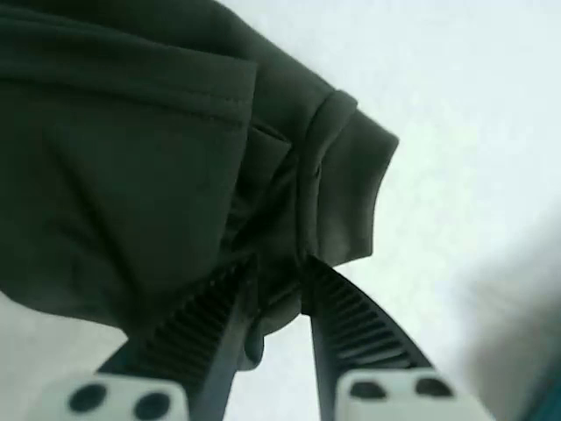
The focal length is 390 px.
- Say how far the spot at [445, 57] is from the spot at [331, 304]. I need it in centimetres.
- ~10.5 centimeters
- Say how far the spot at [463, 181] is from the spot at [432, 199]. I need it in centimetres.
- ~1.4 centimeters
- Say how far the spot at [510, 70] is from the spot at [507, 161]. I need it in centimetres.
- ~3.5 centimeters
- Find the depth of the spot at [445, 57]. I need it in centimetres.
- ~15.0 centimeters
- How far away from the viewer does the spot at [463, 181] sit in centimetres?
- ~15.3 centimeters
